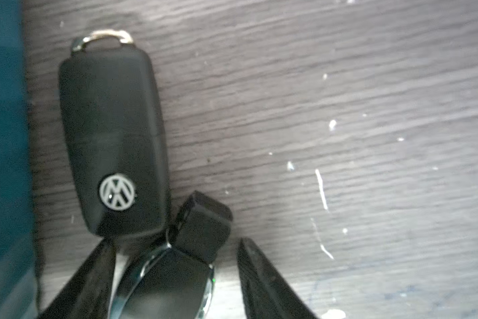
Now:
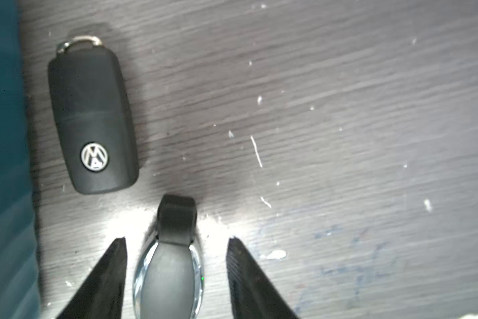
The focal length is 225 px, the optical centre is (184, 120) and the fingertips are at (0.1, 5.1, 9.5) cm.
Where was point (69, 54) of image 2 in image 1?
[88, 53]
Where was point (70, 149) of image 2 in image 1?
[85, 180]
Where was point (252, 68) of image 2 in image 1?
[326, 83]
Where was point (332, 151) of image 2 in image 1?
[421, 194]
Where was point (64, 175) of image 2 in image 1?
[74, 204]
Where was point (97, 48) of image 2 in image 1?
[125, 48]
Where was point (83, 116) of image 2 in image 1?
[103, 138]
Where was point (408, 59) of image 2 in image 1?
out of view
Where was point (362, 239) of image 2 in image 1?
[445, 304]
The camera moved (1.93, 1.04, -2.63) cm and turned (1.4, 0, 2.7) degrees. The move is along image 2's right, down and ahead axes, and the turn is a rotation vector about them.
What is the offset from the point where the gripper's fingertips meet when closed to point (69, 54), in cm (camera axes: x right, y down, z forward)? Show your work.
Same point in image 1: (88, 53)
Lens distortion: small
Without the rotation = (88, 53) rotated by (-1.4, 0, -2.7) degrees = (86, 63)
Shift in x = 86 − 69 = 17 px
Pixels from centre = 86 − 184 = -98 px
Depth = (focal length × move right − pixels from centre × move ahead) ÷ shift = (225 × 1.93 − (-98) × (-2.63)) ÷ 17 = (434.25 − 257.74) ÷ 17 = 176.51 ÷ 17 = 10.4 cm
Right of the camera ≈ -5.3 cm
Down from the camera ≈ -2.8 cm
From the fingertips = (right, down, depth) − fingertips = (-5.3, -2.8, 10.4) − (0.1, 5.1, 9.5) = (-5.4, -7.9, 0.9) cm
Between the fingers? no
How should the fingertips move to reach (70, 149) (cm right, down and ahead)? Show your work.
Same point in image 1: (85, 180)
Lens distortion: small
Without the rotation = (85, 180) rotated by (-1.4, 0, -2.7) degrees = (87, 191)
Shift in y = 191 − 149 = 42 px
Pixels from centre = 191 − 120 = 71 px
Depth = (focal length × move down − pixels from centre × move ahead) ÷ shift = (225 × 1.04 − 71 × (-2.63)) ÷ 42 = (234 − (-186.73)) ÷ 42 = 420.73 ÷ 42 = 10.0 cm
Right of the camera = (x − centre x) × depth ÷ focal length = (70 − 184) × 10.0 ÷ 225 = -5.1 cm
Down from the camera = (y − centre y) × depth ÷ focal length = (149 − 120) × 10.0 ÷ 225 = 1.3 cm
From the fingertips = (right, down, depth) − fingertips = (-5.1, 1.3, 10.0) − (0.1, 5.1, 9.5) = (-5.2, -3.8, 0.5) cm
Between the fingers? no
